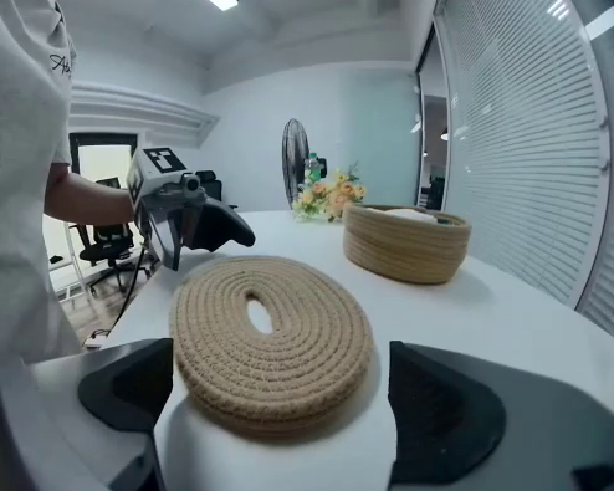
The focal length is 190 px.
**Question:** Could you estimate how far the point at (142, 144) is from the camera, in cm?
**Answer:** ~175 cm.

**Question:** the depth at the point at (315, 251), in cm?
**Answer:** ~34 cm.

**Question:** From this vantage point, how far off is the point at (333, 122), in cm?
**Answer:** ~198 cm.

**Question:** How far does the camera sit from the point at (412, 122), in cm?
**Answer:** ~175 cm.

**Question:** The point at (270, 199) is how far from the camera, in cm?
**Answer:** ~249 cm.

